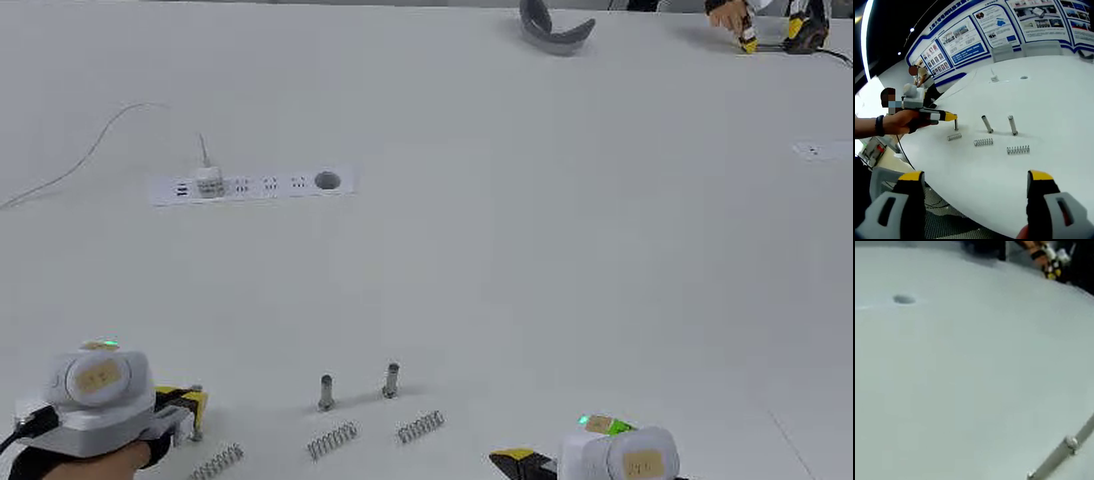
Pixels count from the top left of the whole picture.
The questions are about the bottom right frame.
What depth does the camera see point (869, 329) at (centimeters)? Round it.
33cm

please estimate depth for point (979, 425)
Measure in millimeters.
243mm

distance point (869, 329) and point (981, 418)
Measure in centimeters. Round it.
20cm

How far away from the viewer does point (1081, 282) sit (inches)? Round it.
88in

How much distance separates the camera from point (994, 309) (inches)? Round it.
21in

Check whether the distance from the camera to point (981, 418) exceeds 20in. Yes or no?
no

